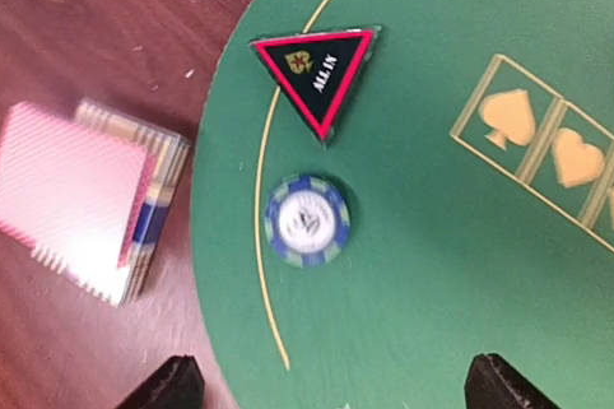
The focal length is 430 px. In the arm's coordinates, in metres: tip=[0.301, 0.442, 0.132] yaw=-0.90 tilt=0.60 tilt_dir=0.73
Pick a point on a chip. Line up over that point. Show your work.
Chip: at (308, 213)
Where the gripper would land: (344, 307)
Gap right in the picture ≈ -0.015 m
Gap up in the picture ≈ 0.047 m
Picture right, in the arm's axes = (cos(yaw), sin(yaw)) = (cos(-0.90), sin(-0.90)) = (0.622, -0.783)
Picture up, in the arm's axes = (-sin(yaw), cos(yaw)) = (0.783, 0.622)
Move = gap right × picture right + gap up × picture up = -0.015 × (0.622, -0.783) + 0.047 × (0.783, 0.622) = (0.027, 0.041) m
Goal = tip + move = (0.301, 0.442) + (0.027, 0.041) = (0.328, 0.483) m
Distance to move = √(0.027² + 0.041²) = 0.049 m
Lined up before moving (within 0.02 m)? 0.049 ≥ 0.02, so no
